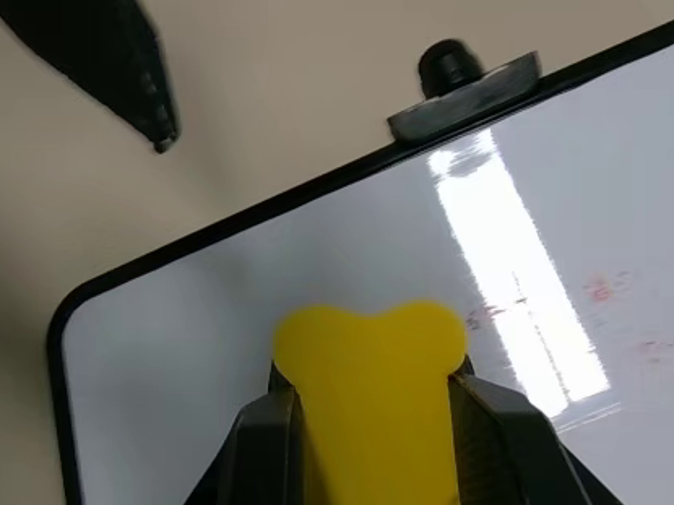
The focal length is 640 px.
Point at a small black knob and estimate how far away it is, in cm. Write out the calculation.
Pixel: (449, 65)
Edge pixels: (422, 77), (473, 54)
Size in pixels = sqrt((473 - 422)**2 + (77 - 54)**2) = 56 px
True size ~ 1.1 cm
Distance from the camera = focal length * true size / size in pixels = 640 * 1.1 / 56 = 12.6 cm
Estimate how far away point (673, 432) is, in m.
0.106
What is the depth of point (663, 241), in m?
0.114
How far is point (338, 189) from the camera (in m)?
0.132
